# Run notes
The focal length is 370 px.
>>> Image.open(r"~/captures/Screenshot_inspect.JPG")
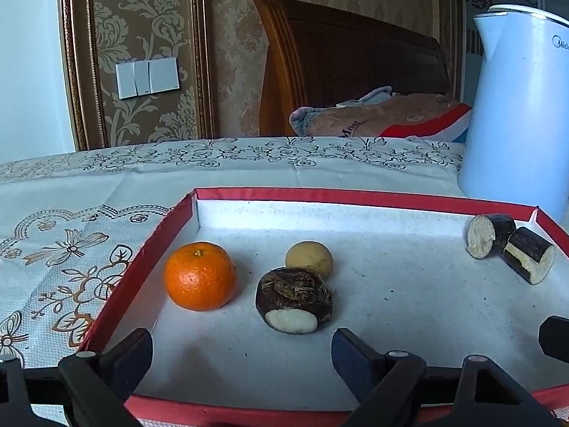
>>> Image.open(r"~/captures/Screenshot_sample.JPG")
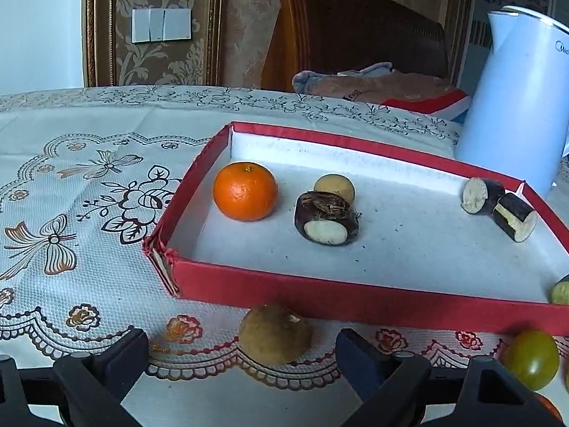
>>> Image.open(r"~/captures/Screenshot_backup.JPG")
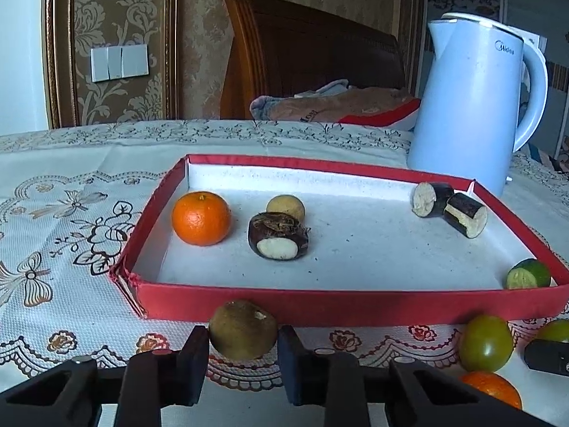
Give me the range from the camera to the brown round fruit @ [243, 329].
approx. 147 mm
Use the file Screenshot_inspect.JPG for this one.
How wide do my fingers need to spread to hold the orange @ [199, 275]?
approx. 42 mm
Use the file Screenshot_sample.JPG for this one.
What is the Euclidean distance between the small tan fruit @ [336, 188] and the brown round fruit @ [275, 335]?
approx. 142 mm
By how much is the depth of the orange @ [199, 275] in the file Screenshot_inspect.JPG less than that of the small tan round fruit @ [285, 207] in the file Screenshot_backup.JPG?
83 mm
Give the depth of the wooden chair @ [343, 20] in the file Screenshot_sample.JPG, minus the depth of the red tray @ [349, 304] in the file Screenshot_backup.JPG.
999 mm
